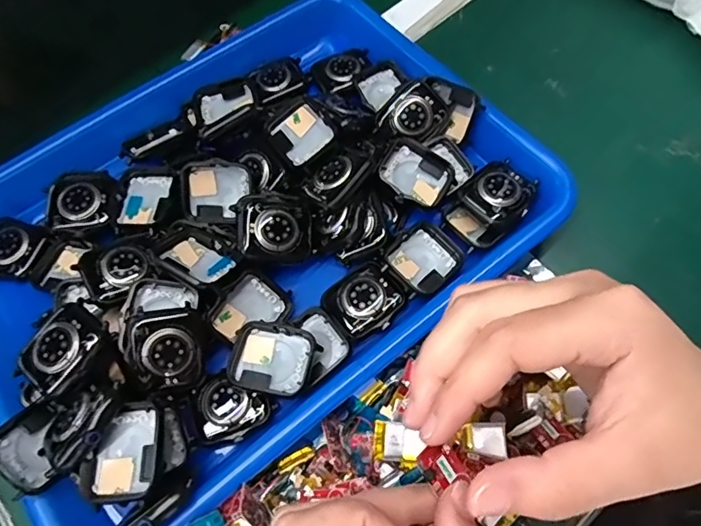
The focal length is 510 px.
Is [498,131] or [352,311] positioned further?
[498,131]

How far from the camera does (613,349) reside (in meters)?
0.162

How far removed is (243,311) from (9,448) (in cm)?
12.4

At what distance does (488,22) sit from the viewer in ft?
1.336

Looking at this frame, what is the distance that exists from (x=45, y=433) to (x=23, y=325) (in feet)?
0.246

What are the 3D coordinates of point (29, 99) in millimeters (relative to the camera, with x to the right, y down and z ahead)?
(-610, -312, 969)

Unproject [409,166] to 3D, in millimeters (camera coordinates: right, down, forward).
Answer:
(36, -60, 314)

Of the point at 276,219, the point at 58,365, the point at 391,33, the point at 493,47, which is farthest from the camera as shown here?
the point at 493,47

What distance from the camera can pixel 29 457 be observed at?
0.240 m

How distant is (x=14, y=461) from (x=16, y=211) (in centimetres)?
16.8

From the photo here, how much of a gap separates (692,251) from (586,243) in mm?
63

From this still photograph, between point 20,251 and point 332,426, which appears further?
point 20,251

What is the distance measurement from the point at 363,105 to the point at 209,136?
0.339ft

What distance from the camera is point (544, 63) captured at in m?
0.387

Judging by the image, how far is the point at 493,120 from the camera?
314mm

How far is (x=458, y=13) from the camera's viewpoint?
40.4 centimetres

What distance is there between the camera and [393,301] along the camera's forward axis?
0.926 feet

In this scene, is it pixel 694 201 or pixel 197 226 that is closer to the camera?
pixel 197 226

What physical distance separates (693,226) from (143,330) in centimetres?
33.3

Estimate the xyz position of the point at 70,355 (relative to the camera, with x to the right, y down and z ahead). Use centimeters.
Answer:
(-13.5, 4.5, 24.6)

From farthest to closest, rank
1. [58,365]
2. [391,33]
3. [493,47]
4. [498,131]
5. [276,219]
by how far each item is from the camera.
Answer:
1. [493,47]
2. [391,33]
3. [498,131]
4. [276,219]
5. [58,365]

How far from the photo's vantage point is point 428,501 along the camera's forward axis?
0.175 m

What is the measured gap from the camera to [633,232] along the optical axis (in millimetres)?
321
